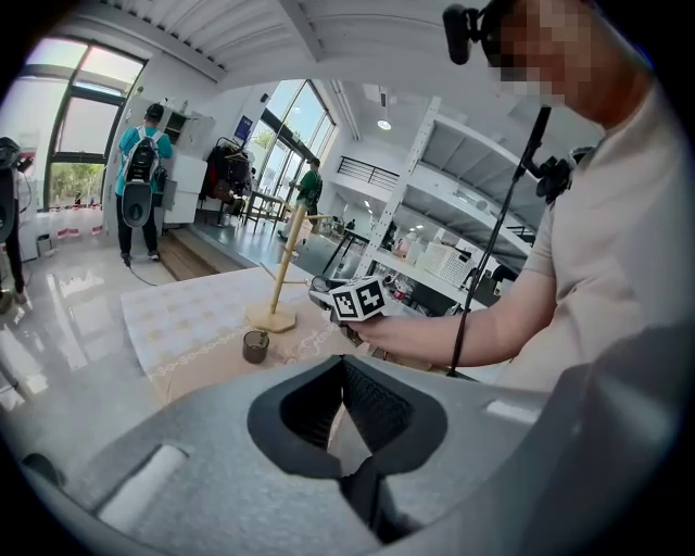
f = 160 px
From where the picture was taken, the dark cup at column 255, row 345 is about 315mm away.
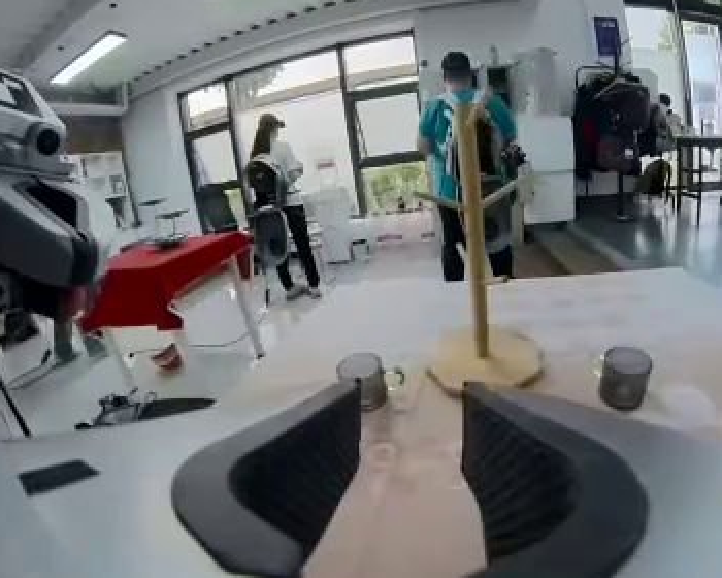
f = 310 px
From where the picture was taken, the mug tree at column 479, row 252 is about 347mm away.
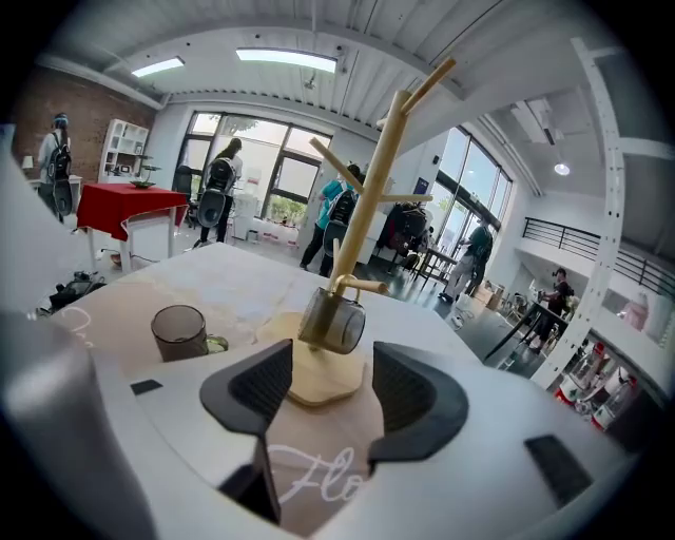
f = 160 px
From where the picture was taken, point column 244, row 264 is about 389mm away.
